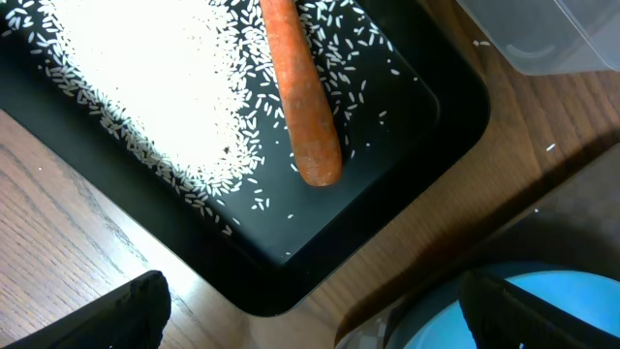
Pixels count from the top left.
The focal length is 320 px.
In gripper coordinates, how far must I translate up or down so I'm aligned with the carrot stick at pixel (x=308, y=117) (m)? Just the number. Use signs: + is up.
0.02
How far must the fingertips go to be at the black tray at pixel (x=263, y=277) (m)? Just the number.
0.13
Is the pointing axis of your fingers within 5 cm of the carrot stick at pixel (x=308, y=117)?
Yes.
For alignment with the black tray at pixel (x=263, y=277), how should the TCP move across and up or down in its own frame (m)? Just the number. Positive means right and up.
[-0.03, -0.09]
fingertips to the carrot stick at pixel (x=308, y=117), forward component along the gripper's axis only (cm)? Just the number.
10
